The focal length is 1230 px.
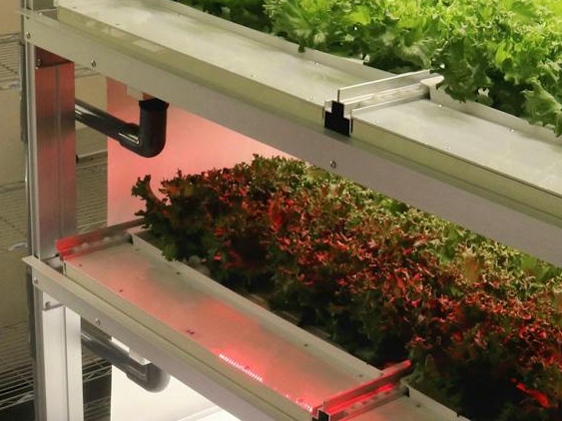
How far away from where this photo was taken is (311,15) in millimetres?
2704

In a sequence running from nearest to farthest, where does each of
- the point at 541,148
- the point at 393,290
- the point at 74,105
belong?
1. the point at 541,148
2. the point at 393,290
3. the point at 74,105

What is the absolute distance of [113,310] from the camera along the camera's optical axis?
302 centimetres

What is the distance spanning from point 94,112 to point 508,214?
1491 millimetres

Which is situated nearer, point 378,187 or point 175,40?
point 378,187

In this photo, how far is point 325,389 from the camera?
8.67 ft

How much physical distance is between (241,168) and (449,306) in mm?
913

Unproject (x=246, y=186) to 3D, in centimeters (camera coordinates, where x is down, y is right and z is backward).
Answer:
(-6, -9, -317)

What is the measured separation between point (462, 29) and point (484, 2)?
0.15 meters

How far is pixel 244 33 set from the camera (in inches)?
111

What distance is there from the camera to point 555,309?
247 centimetres

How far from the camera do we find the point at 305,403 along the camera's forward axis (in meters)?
2.58

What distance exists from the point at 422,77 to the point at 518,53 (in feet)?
0.77

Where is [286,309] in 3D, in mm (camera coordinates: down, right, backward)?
(233, 16, -2923)

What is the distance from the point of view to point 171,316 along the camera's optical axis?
296 centimetres

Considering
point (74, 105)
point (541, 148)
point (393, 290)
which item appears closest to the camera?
point (541, 148)

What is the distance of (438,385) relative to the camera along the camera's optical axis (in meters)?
2.50

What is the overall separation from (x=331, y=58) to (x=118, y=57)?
19.1 inches

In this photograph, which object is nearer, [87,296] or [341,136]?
[341,136]

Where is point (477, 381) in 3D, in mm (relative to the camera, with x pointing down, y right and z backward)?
(343, 394, -2459)

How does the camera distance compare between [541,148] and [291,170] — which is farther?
[291,170]

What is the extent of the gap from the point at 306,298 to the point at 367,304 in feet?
0.66

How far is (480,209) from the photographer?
6.65ft
